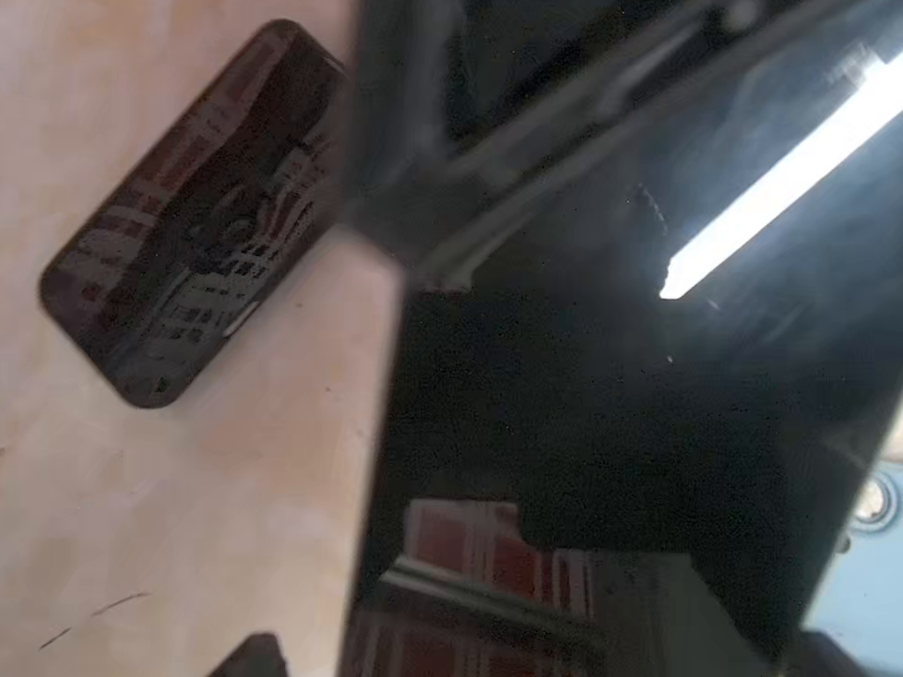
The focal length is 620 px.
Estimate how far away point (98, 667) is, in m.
0.242
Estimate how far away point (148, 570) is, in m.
0.245
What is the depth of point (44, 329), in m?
0.259
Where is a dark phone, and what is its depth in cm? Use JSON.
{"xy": [222, 206], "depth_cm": 25.1}
